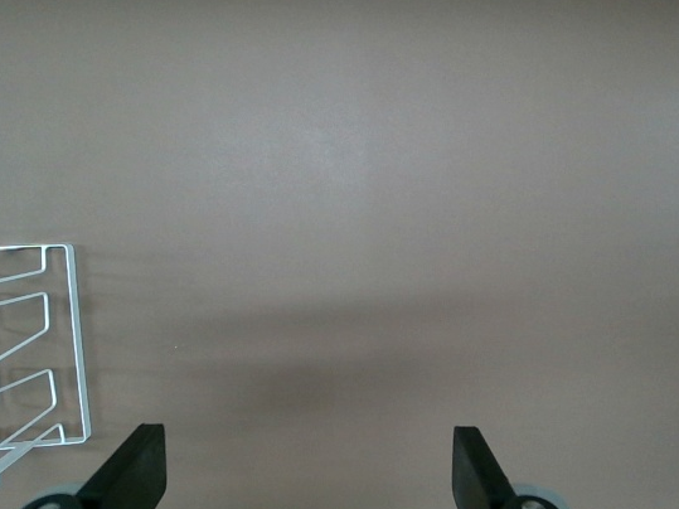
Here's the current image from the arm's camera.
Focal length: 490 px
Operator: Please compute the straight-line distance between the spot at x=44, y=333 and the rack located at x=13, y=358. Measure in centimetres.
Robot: 4.7 cm
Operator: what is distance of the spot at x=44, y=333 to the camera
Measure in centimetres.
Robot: 55.2 cm
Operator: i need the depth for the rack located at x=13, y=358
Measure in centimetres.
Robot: 55.3 cm
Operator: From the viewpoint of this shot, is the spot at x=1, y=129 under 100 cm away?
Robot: yes
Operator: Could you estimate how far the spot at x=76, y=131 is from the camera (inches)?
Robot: 21.0 in
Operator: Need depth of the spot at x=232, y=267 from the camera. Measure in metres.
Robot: 0.553 m
